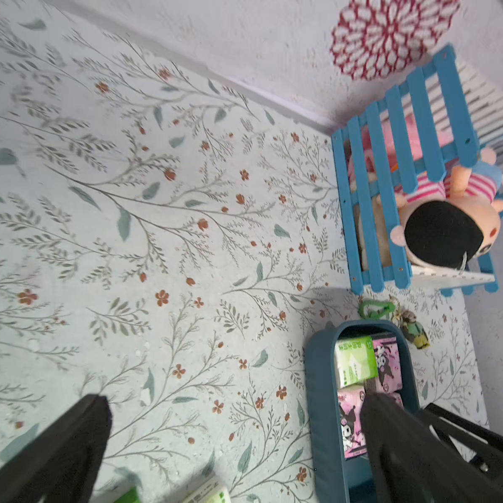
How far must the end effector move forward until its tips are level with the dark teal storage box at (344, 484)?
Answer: 4.1 inches in the pointing direction.
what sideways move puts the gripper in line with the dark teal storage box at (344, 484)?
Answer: About 4.5 inches to the right.
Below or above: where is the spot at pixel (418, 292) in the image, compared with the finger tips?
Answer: In the image, the spot at pixel (418, 292) is above the finger tips.
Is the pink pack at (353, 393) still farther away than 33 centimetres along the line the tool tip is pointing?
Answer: No
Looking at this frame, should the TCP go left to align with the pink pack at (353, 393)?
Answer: No
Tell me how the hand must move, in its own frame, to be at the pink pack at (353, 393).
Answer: It's 5.6 inches to the right, 9.1 inches down and 7.1 inches forward in the gripper's frame.
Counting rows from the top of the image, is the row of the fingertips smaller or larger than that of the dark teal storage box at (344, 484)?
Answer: The row number is smaller for the fingertips.
